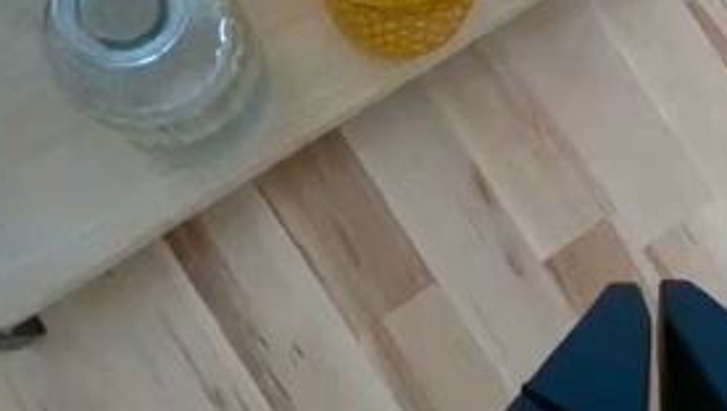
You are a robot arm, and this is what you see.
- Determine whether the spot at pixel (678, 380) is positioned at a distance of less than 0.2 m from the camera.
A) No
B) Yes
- B)
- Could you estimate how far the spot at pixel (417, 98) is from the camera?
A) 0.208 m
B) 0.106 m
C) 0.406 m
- C)
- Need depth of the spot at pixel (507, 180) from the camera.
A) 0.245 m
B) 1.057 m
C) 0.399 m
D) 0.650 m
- C)
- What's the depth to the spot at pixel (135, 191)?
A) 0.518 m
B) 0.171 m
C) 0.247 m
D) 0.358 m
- D)
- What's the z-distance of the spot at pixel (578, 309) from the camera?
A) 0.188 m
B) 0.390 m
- B)
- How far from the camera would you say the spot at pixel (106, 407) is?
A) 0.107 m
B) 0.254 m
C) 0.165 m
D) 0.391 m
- D)
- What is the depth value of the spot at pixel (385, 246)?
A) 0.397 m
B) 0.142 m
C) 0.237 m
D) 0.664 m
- A)
